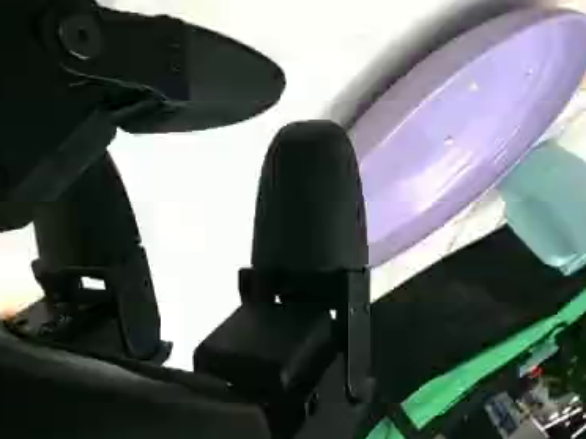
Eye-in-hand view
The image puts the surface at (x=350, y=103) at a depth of 27.5cm.
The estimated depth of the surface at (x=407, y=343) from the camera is 93.1cm.
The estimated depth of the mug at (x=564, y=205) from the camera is 50.4cm.
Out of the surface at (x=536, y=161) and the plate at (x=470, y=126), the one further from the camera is the surface at (x=536, y=161).
